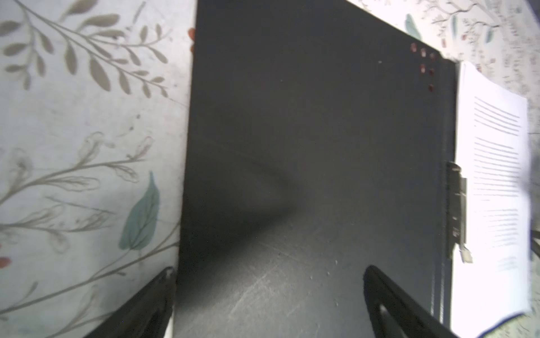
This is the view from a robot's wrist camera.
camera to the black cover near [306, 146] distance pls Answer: 12.8 centimeters
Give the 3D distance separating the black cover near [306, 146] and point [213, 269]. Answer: 8.9 centimeters
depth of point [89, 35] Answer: 8.4 centimeters
